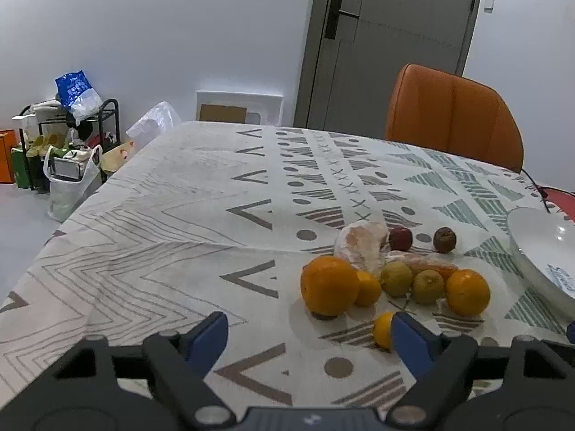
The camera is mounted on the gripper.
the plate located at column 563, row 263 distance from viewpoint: 34.2 cm
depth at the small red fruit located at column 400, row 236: 30.6 cm
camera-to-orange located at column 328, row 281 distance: 21.7 cm
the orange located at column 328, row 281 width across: 3.9 cm
